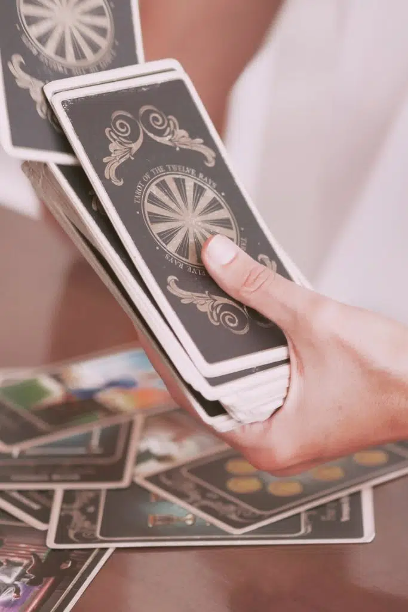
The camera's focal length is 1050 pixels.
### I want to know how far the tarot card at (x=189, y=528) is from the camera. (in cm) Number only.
38.5

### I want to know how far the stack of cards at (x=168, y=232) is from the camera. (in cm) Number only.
36.8

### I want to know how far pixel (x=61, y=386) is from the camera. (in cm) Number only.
45.4

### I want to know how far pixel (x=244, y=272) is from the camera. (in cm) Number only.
36.1

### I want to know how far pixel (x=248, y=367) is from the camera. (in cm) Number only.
35.6

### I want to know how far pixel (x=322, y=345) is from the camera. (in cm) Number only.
36.0

